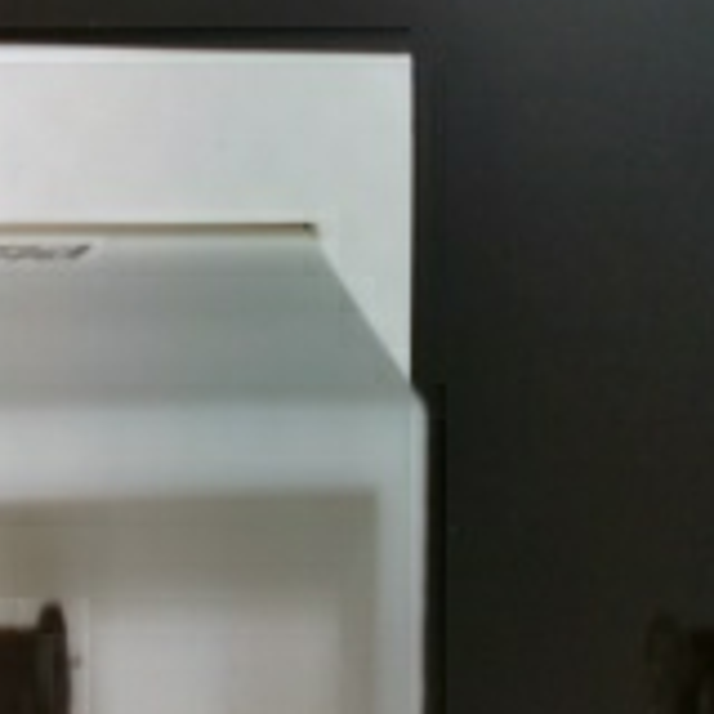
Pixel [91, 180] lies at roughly 141 mm from the camera.
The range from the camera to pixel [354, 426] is 62 mm.
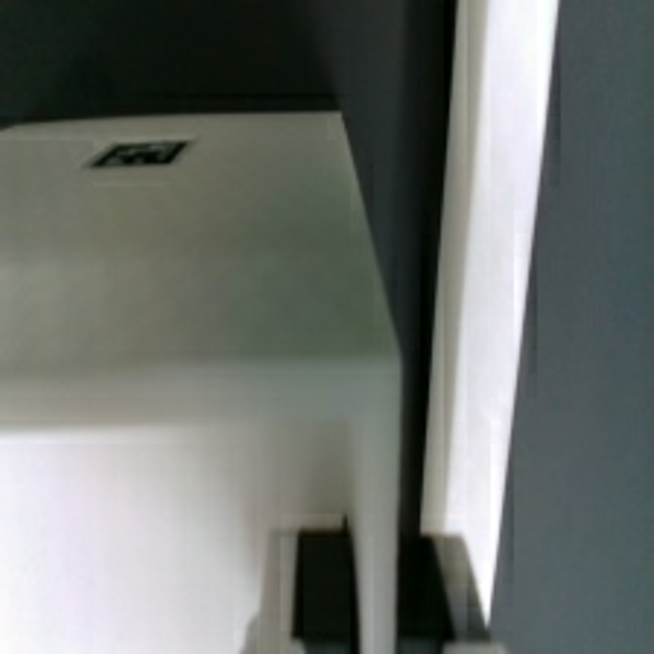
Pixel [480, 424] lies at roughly 161 mm from the camera.
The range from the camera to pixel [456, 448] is 162 mm.
